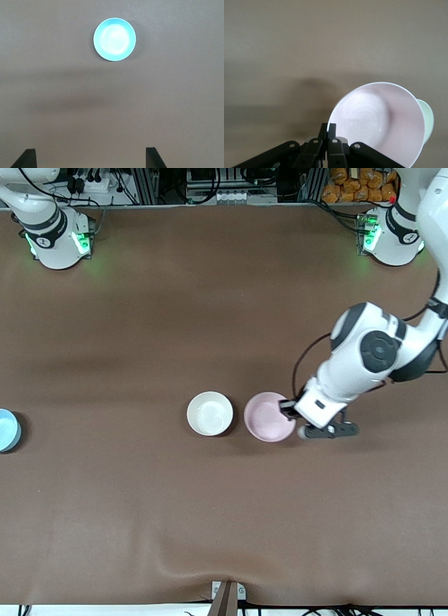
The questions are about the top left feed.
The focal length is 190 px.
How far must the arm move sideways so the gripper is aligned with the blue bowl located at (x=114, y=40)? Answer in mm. right by 48 millimetres
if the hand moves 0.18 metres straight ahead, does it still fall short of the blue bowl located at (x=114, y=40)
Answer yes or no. yes
